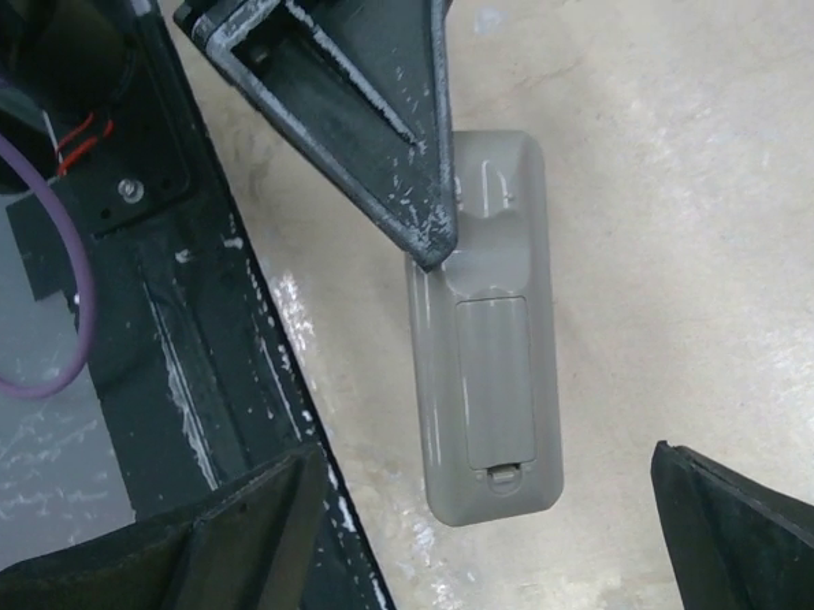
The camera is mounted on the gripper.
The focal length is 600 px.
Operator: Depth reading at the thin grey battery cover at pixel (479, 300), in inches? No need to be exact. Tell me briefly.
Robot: Somewhere near 8in.
